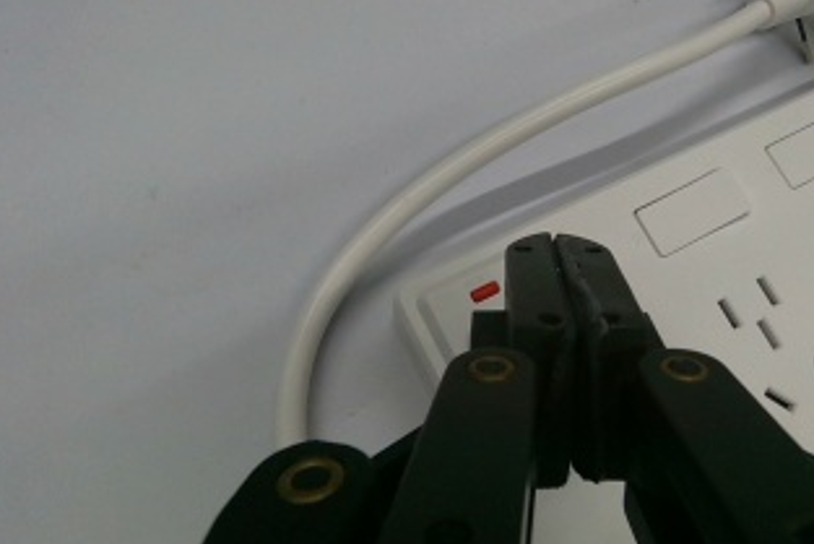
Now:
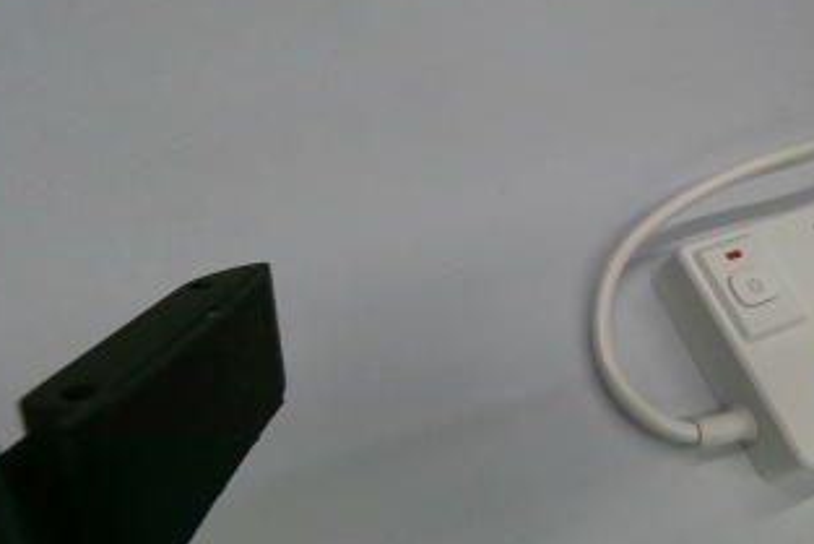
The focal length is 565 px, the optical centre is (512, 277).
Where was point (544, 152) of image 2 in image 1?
[230, 113]
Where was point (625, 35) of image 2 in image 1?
out of view
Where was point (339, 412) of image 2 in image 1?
out of view
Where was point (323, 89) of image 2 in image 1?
out of view
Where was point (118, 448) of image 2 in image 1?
on the gripper
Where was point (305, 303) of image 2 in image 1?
out of view
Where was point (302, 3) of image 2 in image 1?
out of view
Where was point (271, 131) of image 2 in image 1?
out of view
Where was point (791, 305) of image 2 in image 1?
hidden
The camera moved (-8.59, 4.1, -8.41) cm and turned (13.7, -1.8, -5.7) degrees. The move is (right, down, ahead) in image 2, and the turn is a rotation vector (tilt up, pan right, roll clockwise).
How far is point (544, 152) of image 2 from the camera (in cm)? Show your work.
Match in image 1: (230, 113)
Lens distortion: small
Without the rotation = (230, 113) rotated by (-13.7, 1.8, 5.7) degrees = (274, 229)
Parallax in x = 274 - 544 = -270 px
Pixels from centre = 274 - 512 = -238 px
Depth = (focal length × move right - pixels from centre × move ahead) / parallax = (565 × (-8.59) - (-238) × (-8.41)) / (-270) = (-4853.35 - 2001.58) / (-270) = -6854.93 / (-270) = 25.4 cm
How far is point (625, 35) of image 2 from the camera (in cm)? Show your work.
Match in image 1: out of view, so can't triangulate
Depth by eye ≈ 30.0 cm
